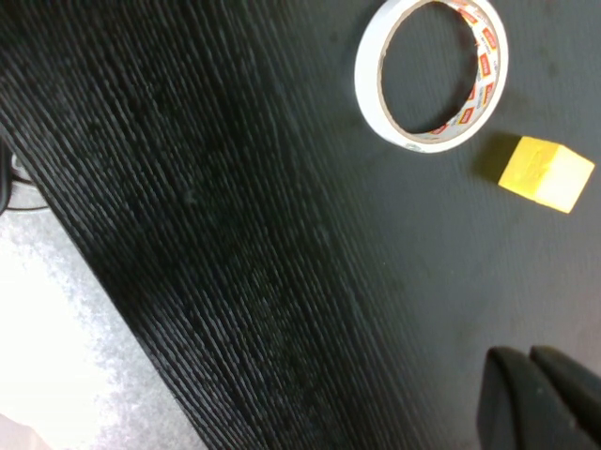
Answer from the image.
Prompt: Would you say the spot at pixel x=62, y=268 sits under 2 m away from the camera?
Response: Yes.

Prompt: Estimate the camera's range to the spot at pixel x=270, y=369.
Response: ~0.391 m.

Prompt: How far away does the tape roll sit from the point where this was shot?
Response: ~0.376 m.

